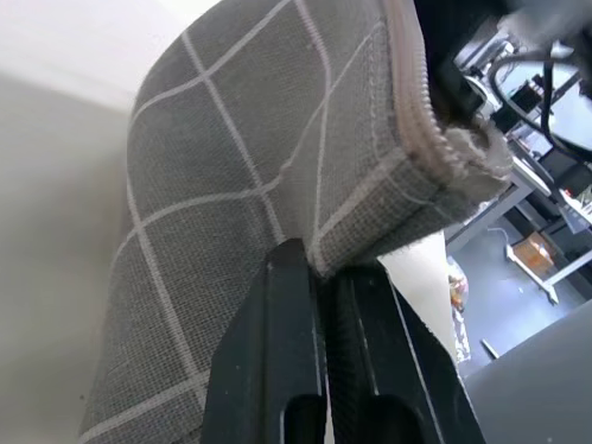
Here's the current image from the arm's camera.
1. Camera distance of the point at (203, 289)? Round it.
10 centimetres.
2. How far is the point at (419, 56) away from the point at (184, 293)? Round it.
7 centimetres.
3. depth from camera for the point at (419, 56)
Round it.
8 centimetres.
4. If I drew a straight line from the point at (427, 376) to the point at (186, 252), how long would it be? Round it.
7 centimetres.
5. How distant is the point at (226, 370) from the point at (203, 289)? Round it.
4 centimetres.
